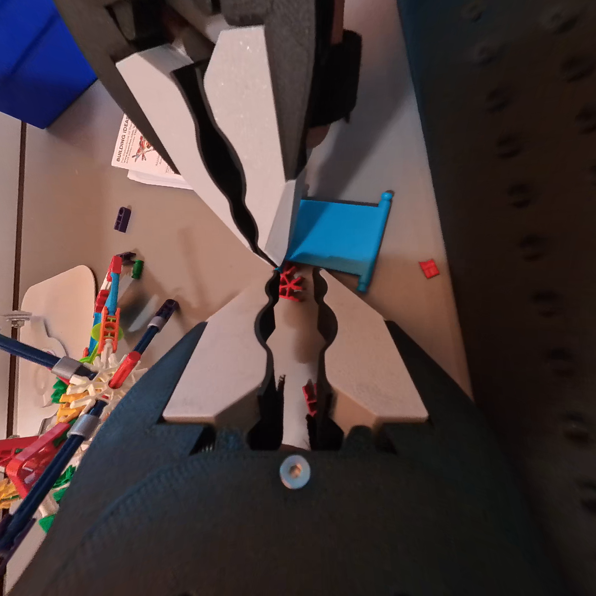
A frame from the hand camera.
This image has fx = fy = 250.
[request] What's the depth to the surface at <435, 407>, in centimetres? Number only.
[reply] 6.5
[request] Depth comparison between the surface at <238, 365> and the surface at <42, 0>: which is farther?
[reply] surface at <42, 0>
[request] Please give distance of the surface at <435, 407> from the surface at <562, 550>. [centimetres] Number only.
[reply] 8.5
[request] Determine whether the surface at <359, 162> is positioned farther from the camera than the surface at <562, 550>. Yes or no?
[reply] Yes.
[request] Say the depth of the surface at <298, 125>. [centimetres] Number only.
[reply] 7.7
[request] Checking: how far is the surface at <541, 179> from my camera right now, in centimetres? Number only.
[reply] 9.6
[request] Length of the straight line joining the surface at <298, 125> and the surface at <541, 179>, in centimetres? Number only.
[reply] 9.5
[request] dist the surface at <359, 162> to the surface at <42, 0>, in centimetres? Number only.
[reply] 32.1
